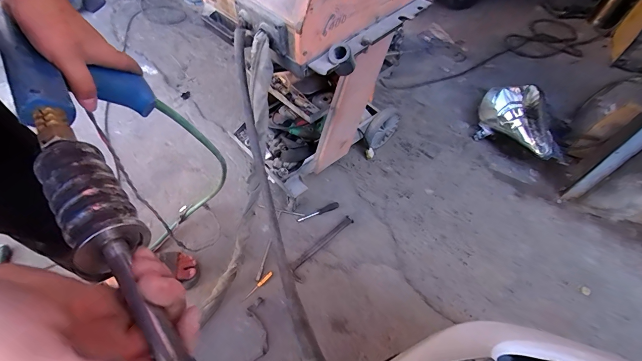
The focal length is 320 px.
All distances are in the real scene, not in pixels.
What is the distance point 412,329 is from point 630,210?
93.1cm

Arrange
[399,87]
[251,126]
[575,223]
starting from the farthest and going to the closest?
1. [399,87]
2. [575,223]
3. [251,126]

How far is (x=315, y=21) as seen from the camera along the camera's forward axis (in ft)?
2.37

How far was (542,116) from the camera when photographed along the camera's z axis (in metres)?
1.24

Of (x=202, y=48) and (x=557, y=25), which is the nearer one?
(x=202, y=48)

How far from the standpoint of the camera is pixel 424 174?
132.4cm

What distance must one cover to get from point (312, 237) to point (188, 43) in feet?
4.43

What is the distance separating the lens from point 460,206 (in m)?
1.25

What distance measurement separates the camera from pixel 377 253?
1.13m

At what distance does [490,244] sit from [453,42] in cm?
135.6

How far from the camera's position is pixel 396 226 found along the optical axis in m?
1.21

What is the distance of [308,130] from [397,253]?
0.56 m

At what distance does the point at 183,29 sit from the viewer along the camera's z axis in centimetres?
184.6

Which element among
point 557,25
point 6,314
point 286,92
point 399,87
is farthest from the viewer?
point 557,25

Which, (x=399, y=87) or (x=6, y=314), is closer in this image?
(x=6, y=314)

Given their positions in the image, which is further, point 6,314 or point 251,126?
point 251,126

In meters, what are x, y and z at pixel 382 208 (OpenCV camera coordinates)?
(0.239, 0.109, 1.254)

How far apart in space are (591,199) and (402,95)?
0.88m

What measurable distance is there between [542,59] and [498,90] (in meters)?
0.64

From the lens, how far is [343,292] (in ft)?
3.45

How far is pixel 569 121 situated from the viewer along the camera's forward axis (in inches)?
56.48

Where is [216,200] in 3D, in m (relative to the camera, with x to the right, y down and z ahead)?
(-0.415, 0.079, 1.280)

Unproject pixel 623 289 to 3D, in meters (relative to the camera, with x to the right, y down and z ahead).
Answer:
(1.010, 0.363, 1.078)
